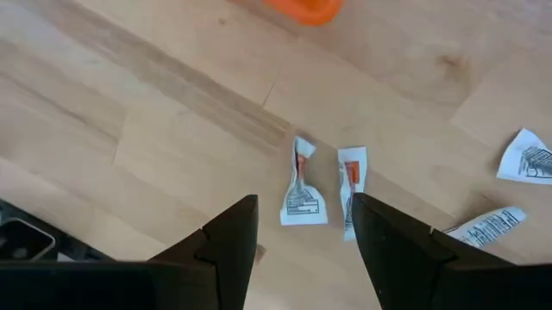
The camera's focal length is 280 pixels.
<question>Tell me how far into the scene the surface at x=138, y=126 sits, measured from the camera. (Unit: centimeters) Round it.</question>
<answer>19cm.</answer>
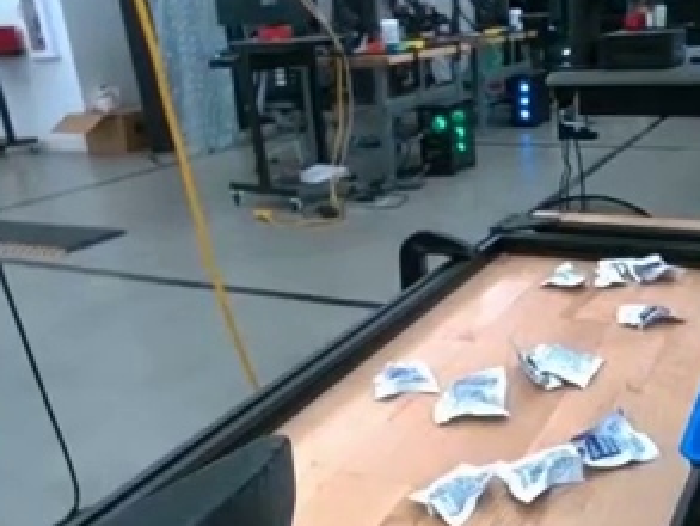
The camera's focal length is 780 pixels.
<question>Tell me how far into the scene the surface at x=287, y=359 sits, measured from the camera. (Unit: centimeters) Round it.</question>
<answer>243cm.</answer>
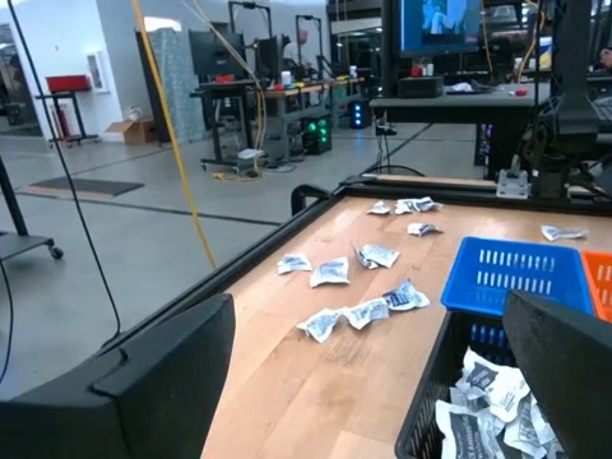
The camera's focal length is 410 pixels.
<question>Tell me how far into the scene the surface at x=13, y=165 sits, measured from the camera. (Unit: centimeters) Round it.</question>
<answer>471cm.</answer>
